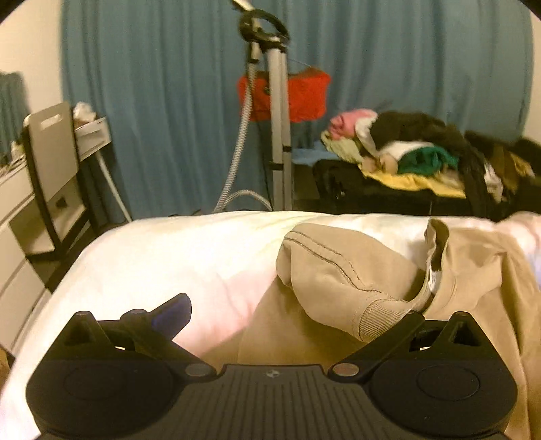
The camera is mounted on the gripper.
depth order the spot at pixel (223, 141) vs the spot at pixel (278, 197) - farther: spot at pixel (223, 141)
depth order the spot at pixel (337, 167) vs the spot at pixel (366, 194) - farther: spot at pixel (337, 167)
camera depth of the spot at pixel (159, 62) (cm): 104.3
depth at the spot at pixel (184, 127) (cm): 126.2
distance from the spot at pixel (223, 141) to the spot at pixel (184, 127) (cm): 24.2
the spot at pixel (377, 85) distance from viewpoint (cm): 110.8
